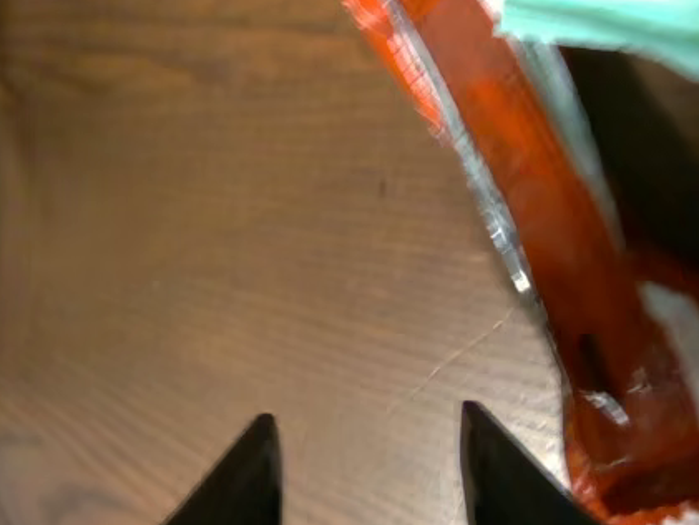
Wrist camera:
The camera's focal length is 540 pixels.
the surface at (645,211) observed depth: 12.0 cm.
camera range to the surface at (417,406): 15.3 cm.
true distance the surface at (417,406) to the surface at (95,326): 17.0 cm.
